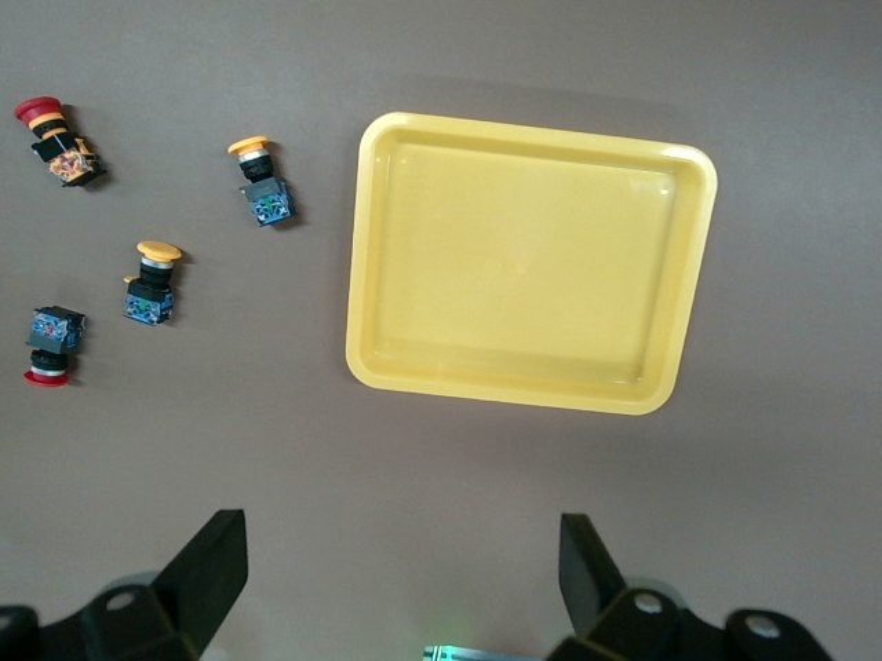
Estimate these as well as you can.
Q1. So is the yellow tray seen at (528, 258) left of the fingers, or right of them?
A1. Right

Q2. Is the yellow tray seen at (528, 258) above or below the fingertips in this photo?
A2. Above

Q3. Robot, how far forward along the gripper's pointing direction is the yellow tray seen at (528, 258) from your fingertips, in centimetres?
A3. Roughly 38.4cm

